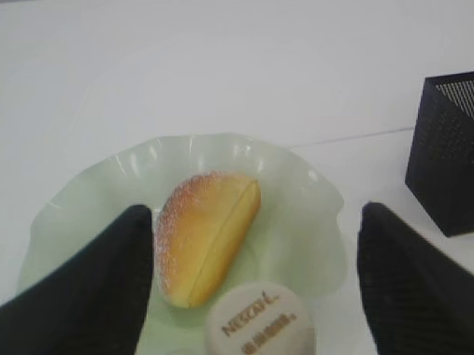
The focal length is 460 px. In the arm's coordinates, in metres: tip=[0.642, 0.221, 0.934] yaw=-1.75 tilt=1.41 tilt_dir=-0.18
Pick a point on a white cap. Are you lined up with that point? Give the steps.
White cap: pixel (261, 319)
Going straight down, the gripper lands at: (255, 302)
Gap right in the picture ≈ 0.002 m
Gap up in the picture ≈ -0.005 m
Picture right, in the arm's axes = (cos(yaw), sin(yaw)) = (cos(-1.75), sin(-1.75)) = (-0.178, -0.984)
Picture up, in the arm's axes = (-sin(yaw), cos(yaw)) = (0.984, -0.178)
Move = gap right × picture right + gap up × picture up = 0.002 × (-0.178, -0.984) + (-0.005) × (0.984, -0.178) = (-0.005, -0.001) m
Target = tip + move = (0.642, 0.221) + (-0.005, -0.001) = (0.637, 0.220) m
Length of the move = √((-0.005)² + (-0.001)²) = 0.005 m
Lined up (within 0.02 m)? 0.005 < 0.02, so yes
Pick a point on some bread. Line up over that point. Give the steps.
Bread: pixel (207, 215)
Going straight down, the gripper lands at: (255, 302)
Gap right in the picture ≈ -0.032 m
Gap up in the picture ≈ 0.148 m
Picture right, in the arm's axes = (cos(yaw), sin(yaw)) = (cos(-1.75), sin(-1.75)) = (-0.178, -0.984)
Picture up, in the arm's axes = (-sin(yaw), cos(yaw)) = (0.984, -0.178)
Move = gap right × picture right + gap up × picture up = -0.032 × (-0.178, -0.984) + 0.148 × (0.984, -0.178) = (0.151, 0.005) m
Target = tip + move = (0.642, 0.221) + (0.151, 0.005) = (0.793, 0.226) m
Length of the move = √(0.151² + 0.005²) = 0.151 m
Already lined up (within 0.02 m)? 0.151 ≥ 0.02, so no
